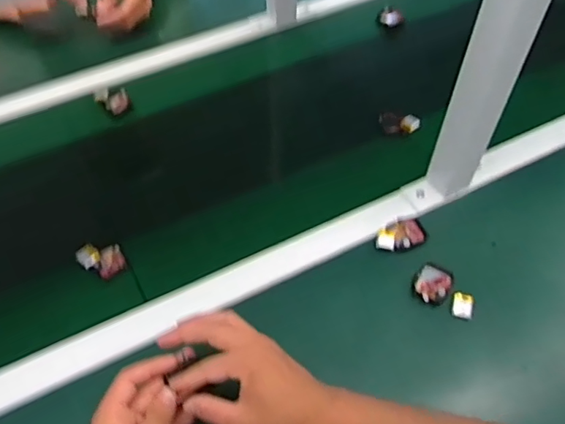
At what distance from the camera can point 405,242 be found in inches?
23.44

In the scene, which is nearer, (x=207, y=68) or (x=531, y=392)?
(x=531, y=392)

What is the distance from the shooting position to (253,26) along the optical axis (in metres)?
0.864

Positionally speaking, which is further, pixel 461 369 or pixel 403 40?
pixel 403 40

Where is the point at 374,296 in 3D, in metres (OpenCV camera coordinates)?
(0.105, 0.096, 0.593)

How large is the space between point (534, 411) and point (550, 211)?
0.779 ft

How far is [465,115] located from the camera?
1.856 feet

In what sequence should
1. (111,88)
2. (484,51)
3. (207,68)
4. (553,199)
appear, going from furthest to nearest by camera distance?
(207,68), (111,88), (553,199), (484,51)

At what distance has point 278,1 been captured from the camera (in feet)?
2.756

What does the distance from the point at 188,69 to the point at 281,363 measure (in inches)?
22.08

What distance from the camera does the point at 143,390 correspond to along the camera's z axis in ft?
1.466

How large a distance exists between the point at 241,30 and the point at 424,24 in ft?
0.975

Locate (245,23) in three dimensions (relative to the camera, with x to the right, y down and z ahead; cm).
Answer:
(-6.3, -31.6, 86.1)

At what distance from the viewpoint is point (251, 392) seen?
418 mm

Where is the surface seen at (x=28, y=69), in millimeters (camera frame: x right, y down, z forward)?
(-449, -252, 896)

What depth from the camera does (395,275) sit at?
1.901ft

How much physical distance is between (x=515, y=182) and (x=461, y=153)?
0.334ft

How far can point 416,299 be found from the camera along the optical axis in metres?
0.568

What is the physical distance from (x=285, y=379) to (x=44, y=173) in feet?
1.812

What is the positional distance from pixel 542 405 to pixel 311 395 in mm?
264

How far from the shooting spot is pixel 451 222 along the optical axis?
618 millimetres

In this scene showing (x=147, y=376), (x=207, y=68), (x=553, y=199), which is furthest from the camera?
(x=207, y=68)
